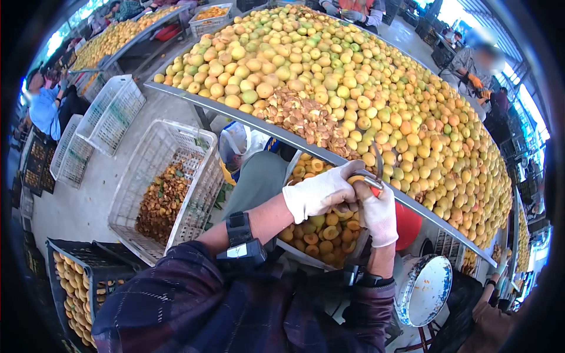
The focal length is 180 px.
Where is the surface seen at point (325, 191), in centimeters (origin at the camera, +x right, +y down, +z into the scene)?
(6.5, 1.8, 26.1)

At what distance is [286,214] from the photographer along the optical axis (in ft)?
0.894

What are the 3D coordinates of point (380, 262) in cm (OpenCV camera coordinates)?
(17.3, 14.6, 25.7)

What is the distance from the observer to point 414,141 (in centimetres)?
46.8

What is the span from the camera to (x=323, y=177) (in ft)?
0.899

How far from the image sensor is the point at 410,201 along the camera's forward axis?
41.7 cm

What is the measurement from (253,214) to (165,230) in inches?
27.27

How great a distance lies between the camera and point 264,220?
27.1cm

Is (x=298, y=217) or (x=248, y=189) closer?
(x=298, y=217)

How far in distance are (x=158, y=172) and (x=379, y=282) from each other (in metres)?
0.976

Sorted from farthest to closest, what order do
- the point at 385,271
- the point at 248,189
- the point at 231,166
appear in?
the point at 231,166 → the point at 248,189 → the point at 385,271

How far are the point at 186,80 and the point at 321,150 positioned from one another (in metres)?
0.478

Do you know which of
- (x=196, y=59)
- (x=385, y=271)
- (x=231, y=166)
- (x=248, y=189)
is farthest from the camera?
(x=231, y=166)

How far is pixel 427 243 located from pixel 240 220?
1.124 metres

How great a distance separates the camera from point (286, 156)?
34.92 inches

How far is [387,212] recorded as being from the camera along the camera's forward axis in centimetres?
26.2

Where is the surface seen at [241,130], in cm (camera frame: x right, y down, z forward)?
(-18.7, -22.6, 80.0)

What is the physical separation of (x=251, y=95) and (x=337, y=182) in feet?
1.143

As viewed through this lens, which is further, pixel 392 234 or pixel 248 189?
pixel 248 189

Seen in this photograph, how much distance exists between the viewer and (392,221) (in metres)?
0.261

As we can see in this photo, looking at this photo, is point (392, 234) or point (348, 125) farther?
point (348, 125)

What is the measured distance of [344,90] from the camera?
49.9 cm

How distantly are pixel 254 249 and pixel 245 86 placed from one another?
0.433m
